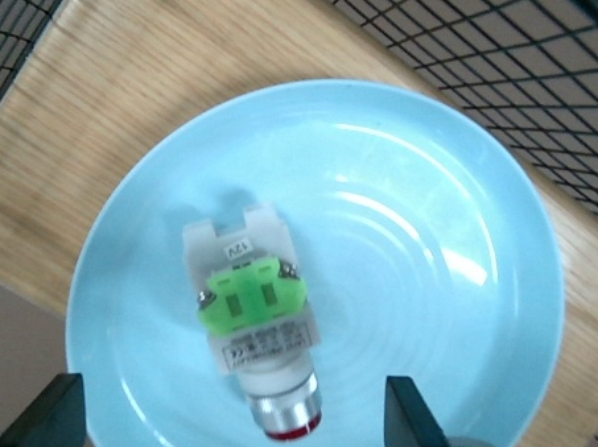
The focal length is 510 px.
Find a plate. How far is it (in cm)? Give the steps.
Pixel: (419, 226)
Endpoints: (70, 301), (563, 301)
Size in the image = 563 - 70 = 493 px
Actual size ~ 18.0 cm
Distance = focal length * actual size / size in the image = 510 * 18.0 / 493 = 18.6 cm
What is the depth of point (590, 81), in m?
0.376
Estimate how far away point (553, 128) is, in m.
0.355
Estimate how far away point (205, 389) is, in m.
0.204
